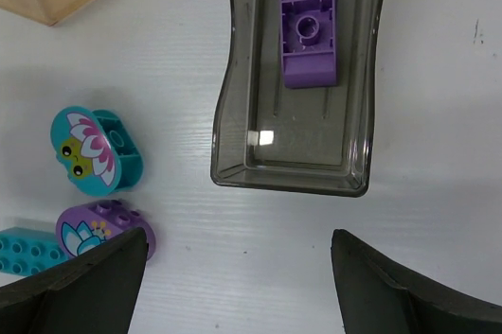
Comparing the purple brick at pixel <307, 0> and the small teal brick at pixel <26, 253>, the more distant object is the small teal brick.
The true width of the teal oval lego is 47 millimeters.
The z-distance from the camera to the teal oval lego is 242 millimeters.
